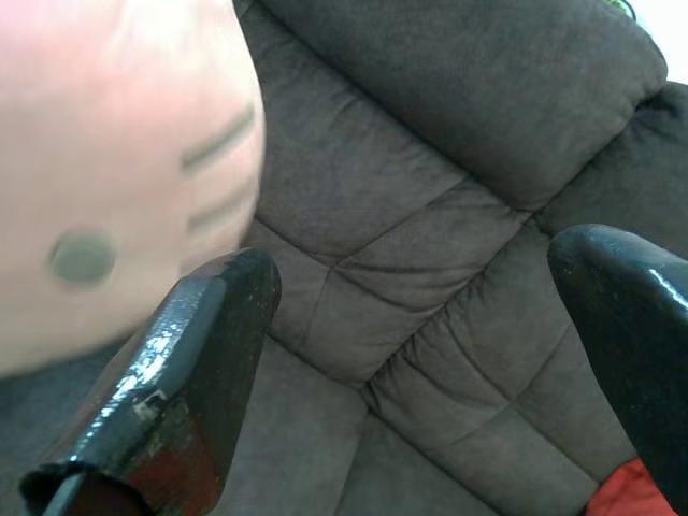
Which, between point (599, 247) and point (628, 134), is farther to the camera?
point (628, 134)

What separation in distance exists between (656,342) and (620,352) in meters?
0.010

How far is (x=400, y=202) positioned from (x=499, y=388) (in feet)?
0.862

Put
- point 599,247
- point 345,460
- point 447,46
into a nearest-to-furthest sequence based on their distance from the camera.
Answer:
point 599,247, point 447,46, point 345,460

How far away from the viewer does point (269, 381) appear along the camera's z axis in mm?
515

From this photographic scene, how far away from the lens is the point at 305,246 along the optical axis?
52.7 centimetres

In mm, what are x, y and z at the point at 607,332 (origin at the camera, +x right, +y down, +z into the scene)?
(49, 15, 81)

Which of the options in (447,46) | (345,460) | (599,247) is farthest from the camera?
(345,460)

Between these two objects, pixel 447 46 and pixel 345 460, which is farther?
pixel 345 460

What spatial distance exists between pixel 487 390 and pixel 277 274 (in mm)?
513

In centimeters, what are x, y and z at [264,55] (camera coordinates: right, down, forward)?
(-9.0, -22.0, 49.0)

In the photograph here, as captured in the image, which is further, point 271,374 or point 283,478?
point 271,374

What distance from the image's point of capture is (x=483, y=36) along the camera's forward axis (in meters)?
0.431

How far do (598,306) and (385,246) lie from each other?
1.438ft

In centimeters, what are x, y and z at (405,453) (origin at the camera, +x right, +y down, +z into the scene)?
(8.0, 26.5, 57.2)

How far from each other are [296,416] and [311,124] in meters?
0.337

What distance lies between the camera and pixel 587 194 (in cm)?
48.1

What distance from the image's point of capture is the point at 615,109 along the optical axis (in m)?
0.452

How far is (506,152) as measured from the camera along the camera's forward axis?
1.554ft

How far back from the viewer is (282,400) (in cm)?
51.0

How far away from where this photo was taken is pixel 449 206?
0.512 m

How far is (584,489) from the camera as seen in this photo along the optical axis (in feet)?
1.758
